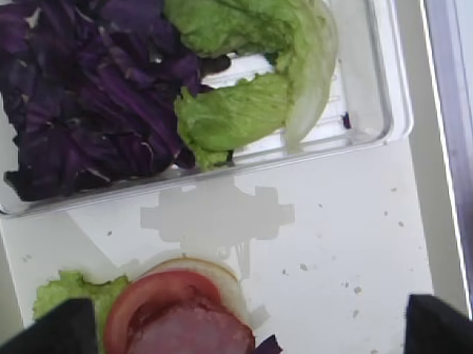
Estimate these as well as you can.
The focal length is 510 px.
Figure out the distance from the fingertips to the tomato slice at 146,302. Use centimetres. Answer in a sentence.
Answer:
The tomato slice at 146,302 sits 14.6 cm from the gripper's fingertips.
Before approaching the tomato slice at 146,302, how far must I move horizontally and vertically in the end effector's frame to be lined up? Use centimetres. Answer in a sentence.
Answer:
Aligning the claw with the tomato slice at 146,302 in the tool frame takes 5.0 cm left and 6.5 cm down.
